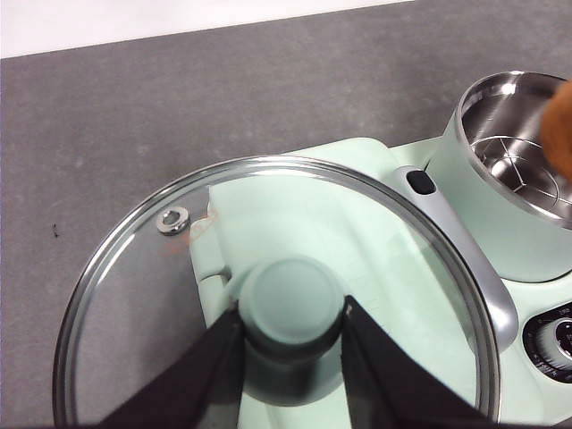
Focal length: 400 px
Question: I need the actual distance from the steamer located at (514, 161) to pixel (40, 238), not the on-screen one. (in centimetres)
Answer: About 44.2 cm.

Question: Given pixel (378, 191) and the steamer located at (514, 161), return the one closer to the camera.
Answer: Pixel (378, 191).

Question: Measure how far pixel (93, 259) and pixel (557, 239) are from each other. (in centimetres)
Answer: About 28.4 cm.

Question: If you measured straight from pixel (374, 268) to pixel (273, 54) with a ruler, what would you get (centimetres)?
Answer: About 45.5 cm.

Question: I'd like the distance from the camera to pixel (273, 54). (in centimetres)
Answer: About 55.7 cm.

